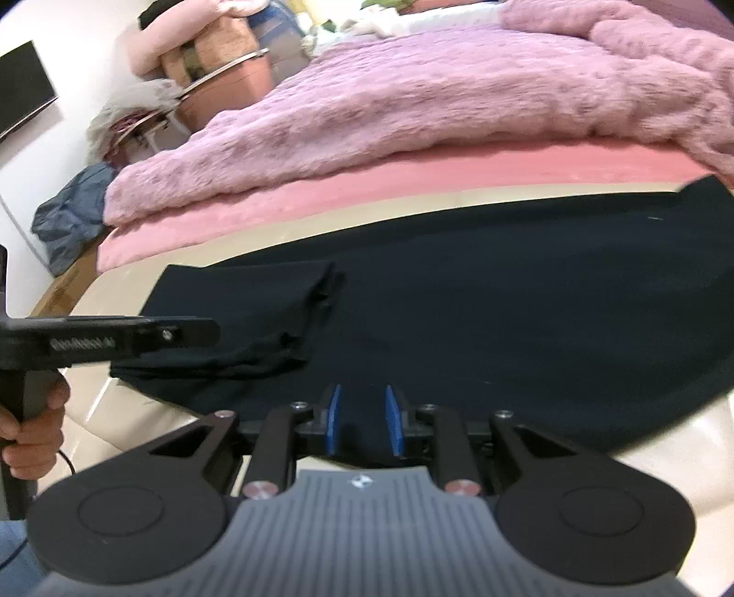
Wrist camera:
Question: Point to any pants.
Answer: (505, 312)

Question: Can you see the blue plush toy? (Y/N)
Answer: N.

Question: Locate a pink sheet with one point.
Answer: (413, 184)

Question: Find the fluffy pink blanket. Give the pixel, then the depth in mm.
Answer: (436, 101), 355 millimetres

